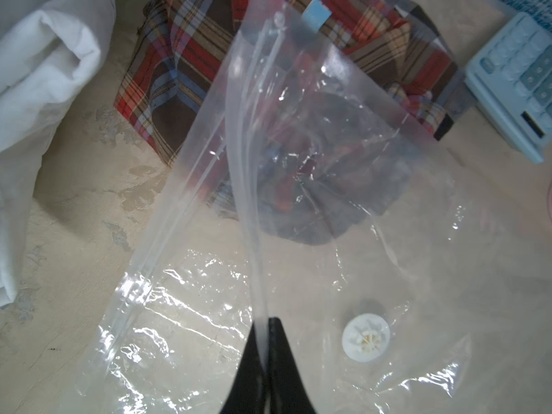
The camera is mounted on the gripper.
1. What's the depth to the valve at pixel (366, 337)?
The camera is 27.5 cm from the valve at pixel (366, 337).
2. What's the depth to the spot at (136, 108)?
The camera is 24.2 cm from the spot at (136, 108).
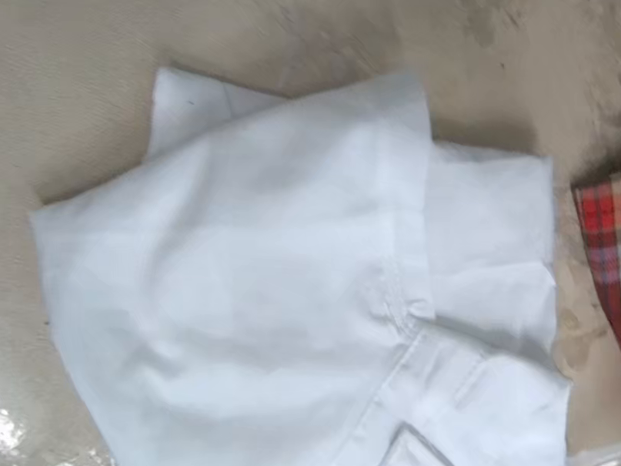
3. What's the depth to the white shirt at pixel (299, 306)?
The camera is 22.3 cm from the white shirt at pixel (299, 306).
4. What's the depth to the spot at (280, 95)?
The camera is 24.3 cm from the spot at (280, 95).
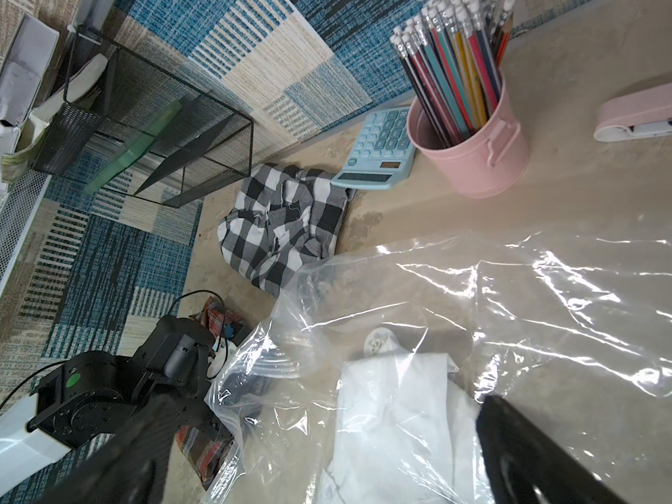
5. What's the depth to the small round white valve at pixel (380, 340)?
The camera is 41.8 cm from the small round white valve at pixel (380, 340).
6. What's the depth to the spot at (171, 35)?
The camera is 48.9 cm from the spot at (171, 35).
